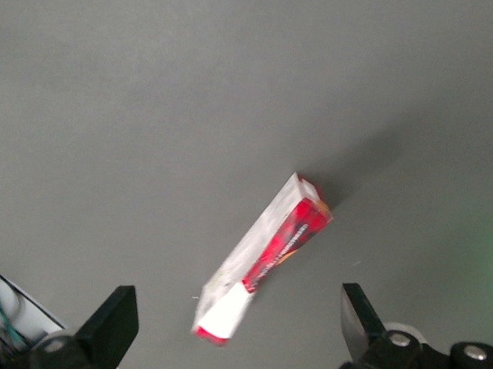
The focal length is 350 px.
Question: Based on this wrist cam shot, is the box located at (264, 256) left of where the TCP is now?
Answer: nope

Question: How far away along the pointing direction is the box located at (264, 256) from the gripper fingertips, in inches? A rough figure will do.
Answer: 8

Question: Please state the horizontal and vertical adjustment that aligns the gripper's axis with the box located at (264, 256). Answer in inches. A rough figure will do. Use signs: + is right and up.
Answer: 1, -3

